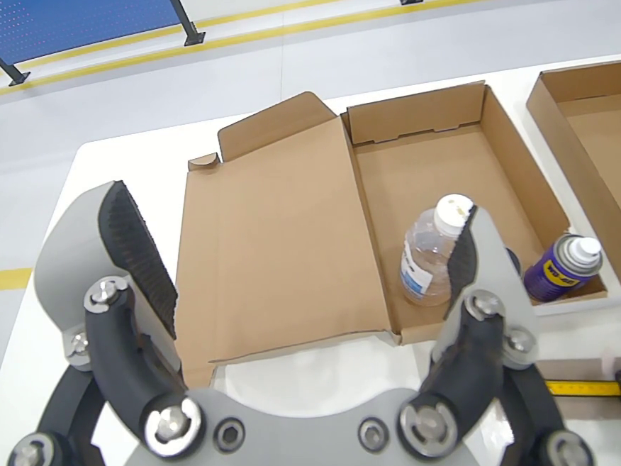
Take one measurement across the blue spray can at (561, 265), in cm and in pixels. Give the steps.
Physical span ≈ 4.7 cm
Edges: (548, 248), (579, 287)
Span in pixels = √((579 - 548)² + (287 - 248)²) = 50 px
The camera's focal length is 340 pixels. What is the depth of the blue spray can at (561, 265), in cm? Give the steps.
Distance = focal length · physical span / span in pixels = 340 · 4.7 / 50 = 32.0 cm
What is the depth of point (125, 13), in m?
2.21
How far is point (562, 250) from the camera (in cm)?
31.4
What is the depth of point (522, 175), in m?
0.43
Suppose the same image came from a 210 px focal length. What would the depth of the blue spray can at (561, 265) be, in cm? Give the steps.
Distance = focal length · physical span / span in pixels = 210 · 4.7 / 50 = 19.7 cm
